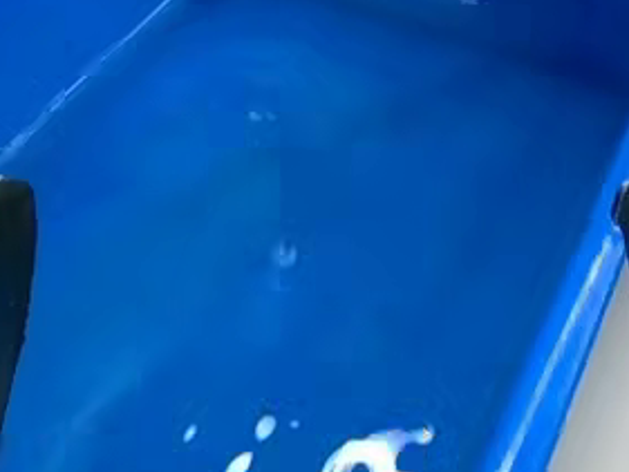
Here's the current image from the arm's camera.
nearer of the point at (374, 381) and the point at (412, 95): point at (374, 381)
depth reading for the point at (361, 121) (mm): 297
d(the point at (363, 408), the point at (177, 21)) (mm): 172
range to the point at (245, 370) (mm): 230
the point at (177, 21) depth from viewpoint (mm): 324
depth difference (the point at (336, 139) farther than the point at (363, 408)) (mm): 71
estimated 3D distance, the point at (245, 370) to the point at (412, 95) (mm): 125
